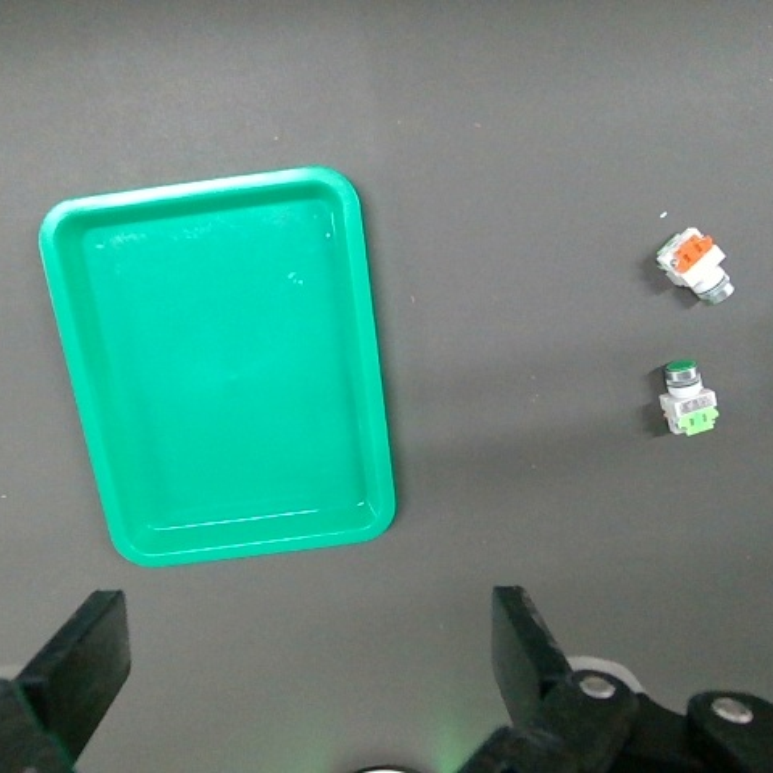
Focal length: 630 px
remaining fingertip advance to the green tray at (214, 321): 15.5in
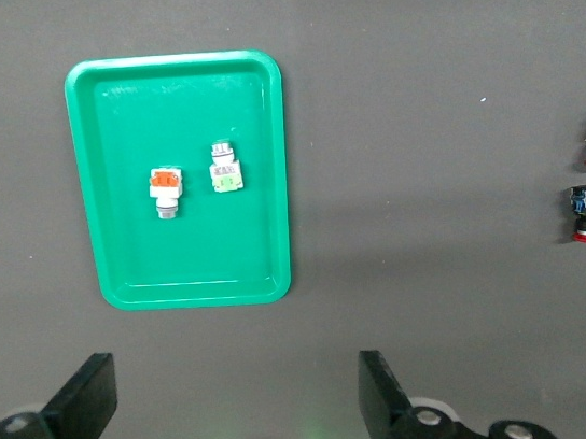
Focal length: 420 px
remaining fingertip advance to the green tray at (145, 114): 15.3in
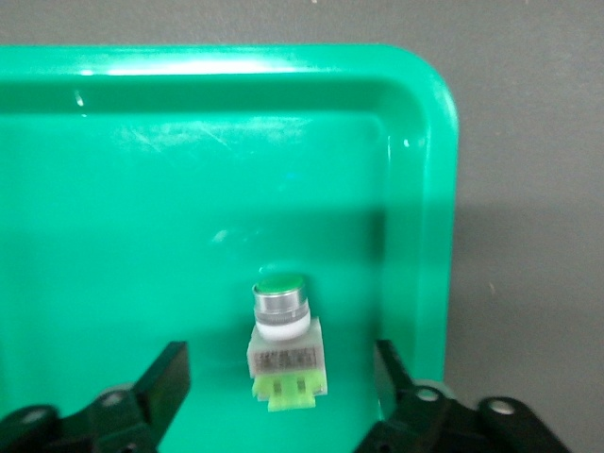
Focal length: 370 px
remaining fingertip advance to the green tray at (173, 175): 1.2in
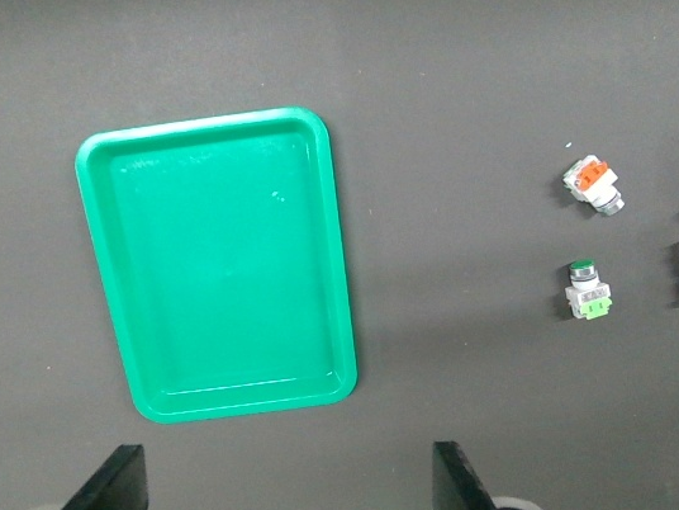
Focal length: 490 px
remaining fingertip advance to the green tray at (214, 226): 15.5in
